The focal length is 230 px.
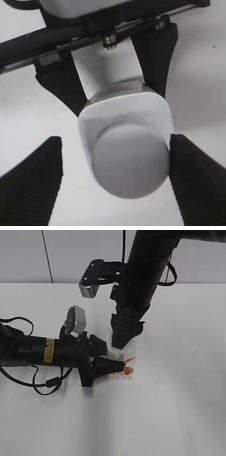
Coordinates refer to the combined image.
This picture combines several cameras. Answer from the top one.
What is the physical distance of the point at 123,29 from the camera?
0.148 metres

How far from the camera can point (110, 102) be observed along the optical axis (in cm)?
13.5

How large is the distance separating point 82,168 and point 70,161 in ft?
0.047

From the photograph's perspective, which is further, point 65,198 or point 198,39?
point 65,198

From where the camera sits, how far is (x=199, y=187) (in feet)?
0.278

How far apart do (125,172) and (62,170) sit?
3.4cm

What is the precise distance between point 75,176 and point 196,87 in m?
0.154

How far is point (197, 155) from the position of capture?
95 millimetres

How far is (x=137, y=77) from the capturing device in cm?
22.5

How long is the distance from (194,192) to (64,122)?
0.566 feet

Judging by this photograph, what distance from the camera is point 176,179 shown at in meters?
0.109

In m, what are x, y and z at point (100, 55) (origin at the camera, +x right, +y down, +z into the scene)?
(-0.012, -0.057, 0.229)

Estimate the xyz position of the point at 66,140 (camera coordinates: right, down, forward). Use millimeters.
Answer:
(-48, 29, 243)

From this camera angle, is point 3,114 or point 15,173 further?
point 3,114

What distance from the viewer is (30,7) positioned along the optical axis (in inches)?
5.30

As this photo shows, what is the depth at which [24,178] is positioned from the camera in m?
0.081
